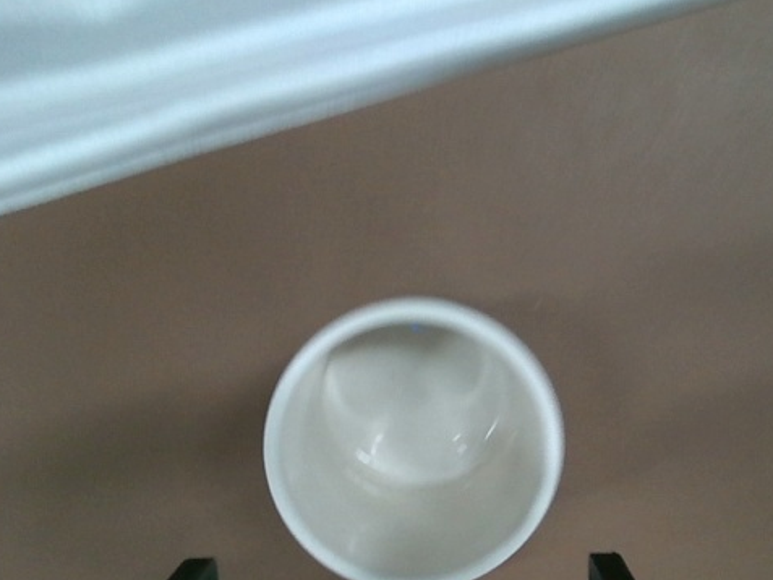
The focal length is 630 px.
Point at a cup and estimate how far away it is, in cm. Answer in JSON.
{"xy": [414, 431], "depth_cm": 27.4}
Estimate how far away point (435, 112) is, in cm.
26.7
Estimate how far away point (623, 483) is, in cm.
28.8
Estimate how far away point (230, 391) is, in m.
0.278
